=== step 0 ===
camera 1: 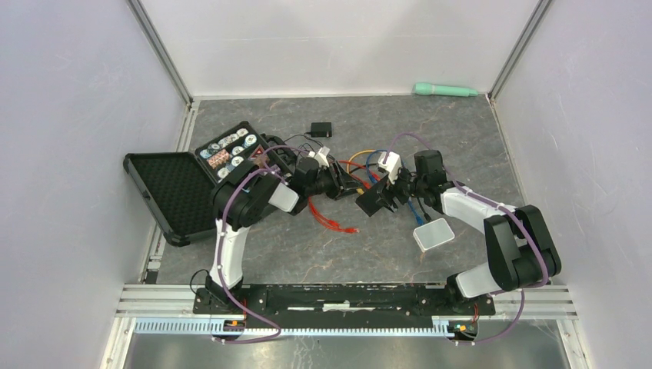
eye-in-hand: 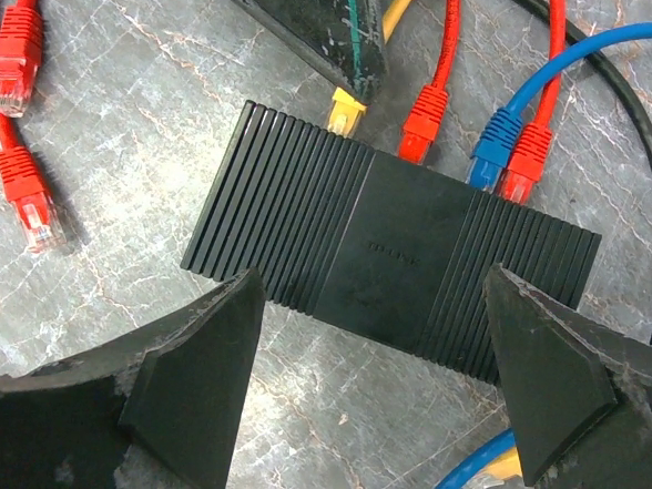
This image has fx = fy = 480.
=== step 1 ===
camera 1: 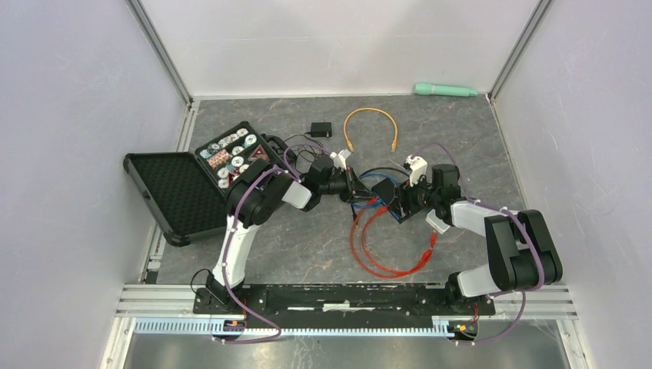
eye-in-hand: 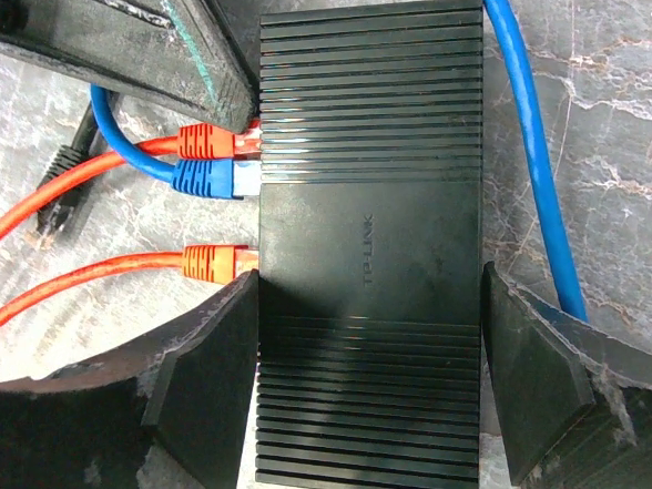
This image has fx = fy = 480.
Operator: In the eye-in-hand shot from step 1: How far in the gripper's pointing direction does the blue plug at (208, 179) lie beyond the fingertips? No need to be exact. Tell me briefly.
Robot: Roughly 3 cm.
